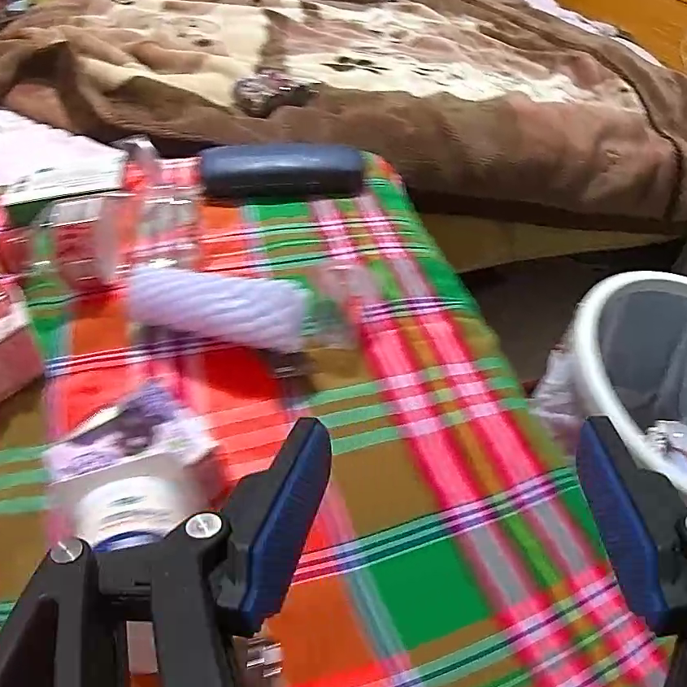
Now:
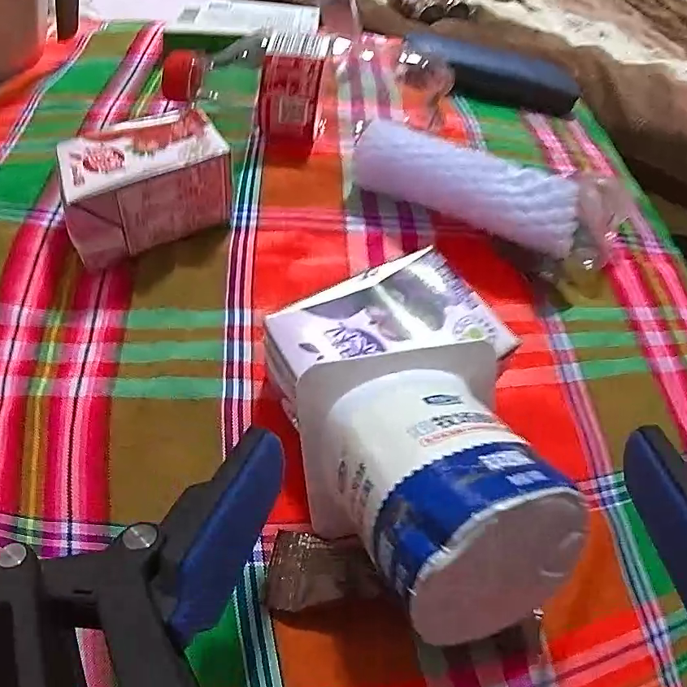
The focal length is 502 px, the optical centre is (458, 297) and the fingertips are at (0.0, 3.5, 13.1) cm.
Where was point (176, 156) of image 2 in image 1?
out of view
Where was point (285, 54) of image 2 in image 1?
[63, 225]
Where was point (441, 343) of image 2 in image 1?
[142, 456]
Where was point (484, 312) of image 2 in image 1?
[185, 425]
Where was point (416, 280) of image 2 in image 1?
[140, 407]
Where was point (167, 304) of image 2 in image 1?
[11, 444]
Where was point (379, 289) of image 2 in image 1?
[121, 417]
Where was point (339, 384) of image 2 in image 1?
[75, 494]
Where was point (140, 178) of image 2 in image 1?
out of view
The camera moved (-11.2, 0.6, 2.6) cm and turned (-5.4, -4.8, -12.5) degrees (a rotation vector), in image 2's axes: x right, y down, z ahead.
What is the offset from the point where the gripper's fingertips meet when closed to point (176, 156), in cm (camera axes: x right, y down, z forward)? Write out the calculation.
Match in image 1: out of view, so can't triangulate
Depth ≈ 16.9 cm
Right of the camera ≈ -11.1 cm
Down from the camera ≈ -5.5 cm
From the fingertips = (right, down, depth) - fingertips = (-11.1, -5.5, 16.9) - (0.0, 3.5, 13.1) = (-11.1, -9.0, 3.8) cm
If I closed now, would that point be between the fingertips? no
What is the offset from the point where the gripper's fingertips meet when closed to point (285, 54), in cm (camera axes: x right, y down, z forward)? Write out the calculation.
Match in image 1: (63, 225)
Lens distortion: too large to triangulate
Depth ≈ 21.2 cm
Right of the camera ≈ -8.4 cm
Down from the camera ≈ -11.8 cm
From the fingertips = (right, down, depth) - fingertips = (-8.4, -11.8, 21.2) - (0.0, 3.5, 13.1) = (-8.4, -15.3, 8.1) cm
If I closed now, would that point be between the fingertips? no
